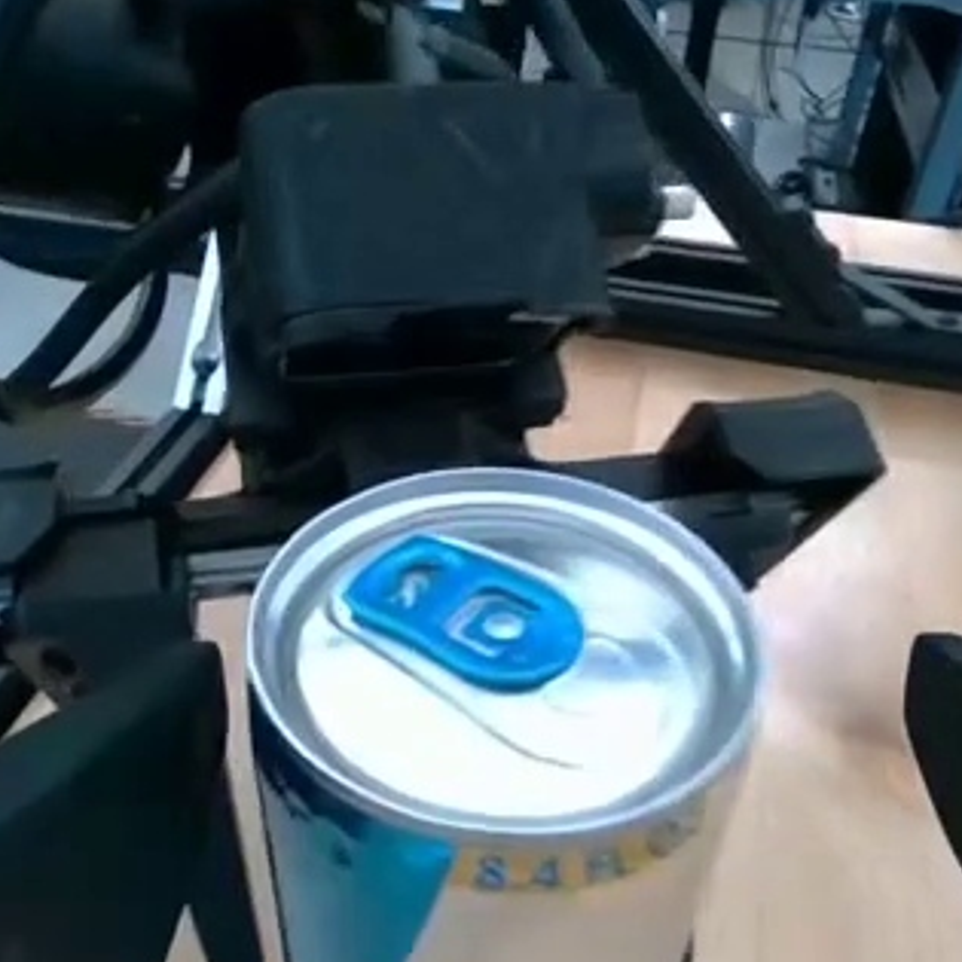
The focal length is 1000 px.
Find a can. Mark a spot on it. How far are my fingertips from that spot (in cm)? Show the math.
Where the fingertips would meet: at (555, 691), depth ≈ 10.9 cm
Can: at (505, 642), depth ≈ 10.6 cm
Ahead = object depth - fingertip depth = 10.6 - 10.9 = -0.3 cm
Right of the fingertips ≈ -0.6 cm
Down from the fingertips ≈ -0.6 cm
Total distance = √(ahead² + right² + down²) = √((-0.3)² + (-0.6)² + (-0.6)²) = 0.9 cm
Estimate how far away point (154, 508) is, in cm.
16.2
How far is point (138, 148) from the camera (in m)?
0.187
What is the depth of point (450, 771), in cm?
9.5
